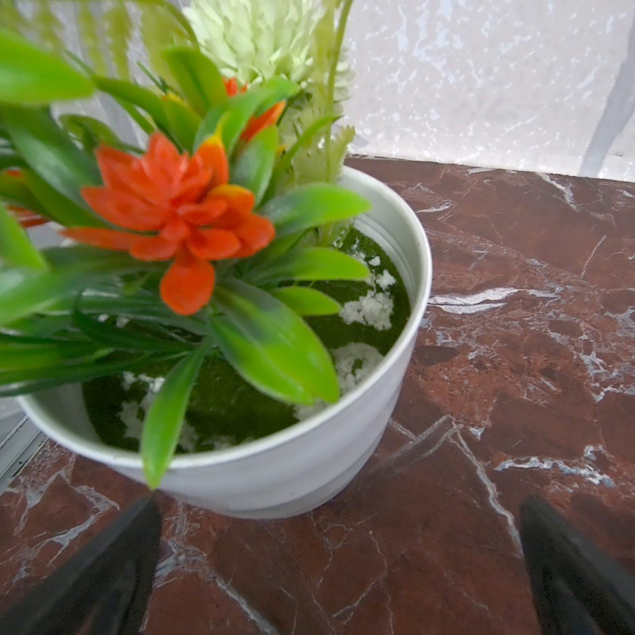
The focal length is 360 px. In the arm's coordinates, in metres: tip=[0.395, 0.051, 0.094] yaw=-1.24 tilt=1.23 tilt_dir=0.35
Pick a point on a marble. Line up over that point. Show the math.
Marble: pixel (629, 378)
Where the gripper would land: (354, 582)
Error right in the image ≈ 0.166 m
Error up in the image ≈ 0.092 m
Image right, in the arm's axes = (cos(yaw), sin(yaw)) = (cos(-1.24), sin(-1.24)) = (0.325, -0.946)
Image up, in the arm's axes = (-sin(yaw), cos(yaw)) = (0.946, 0.325)
Move = error right * image right + error up * image up = 0.166 * (0.325, -0.946) + 0.092 * (0.946, 0.325) = (0.141, -0.127) m
Target = tip + move = (0.395, 0.051) + (0.141, -0.127) = (0.536, -0.076) m
Distance to move = sqrt(0.141^2 + (-0.127)^2) = 0.190 m
Lined up already (within 0.02 m)? 0.190 >= 0.02, so no
